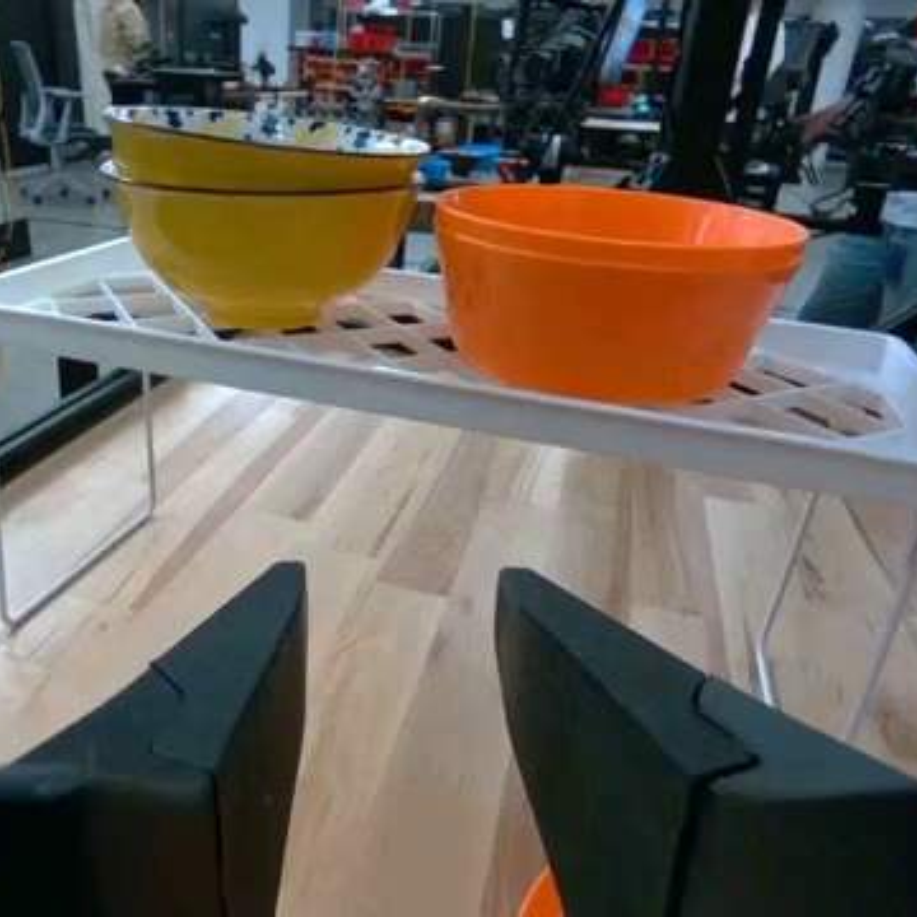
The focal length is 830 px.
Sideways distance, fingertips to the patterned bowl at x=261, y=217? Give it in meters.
Left by 0.038 meters
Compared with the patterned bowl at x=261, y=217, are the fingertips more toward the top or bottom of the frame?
Bottom
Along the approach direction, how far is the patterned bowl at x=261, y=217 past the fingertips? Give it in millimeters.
190 millimeters
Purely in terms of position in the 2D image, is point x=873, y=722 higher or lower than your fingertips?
Lower
